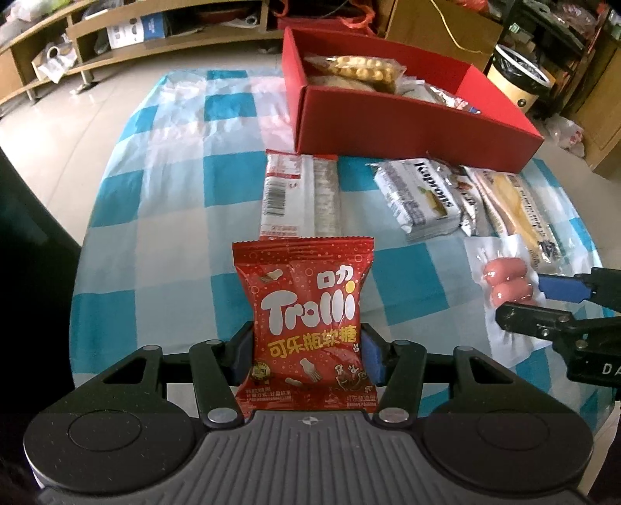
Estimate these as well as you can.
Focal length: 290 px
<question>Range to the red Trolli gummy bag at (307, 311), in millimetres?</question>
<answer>approximately 144 millimeters</answer>
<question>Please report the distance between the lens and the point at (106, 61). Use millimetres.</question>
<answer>approximately 639 millimeters</answer>
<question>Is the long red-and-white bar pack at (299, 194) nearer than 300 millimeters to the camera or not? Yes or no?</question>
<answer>yes</answer>
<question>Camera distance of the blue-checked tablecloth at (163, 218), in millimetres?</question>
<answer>approximately 199 millimeters</answer>
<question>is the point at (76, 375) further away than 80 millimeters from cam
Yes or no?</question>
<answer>yes</answer>
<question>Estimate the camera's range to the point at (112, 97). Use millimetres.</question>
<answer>approximately 695 millimeters</answer>
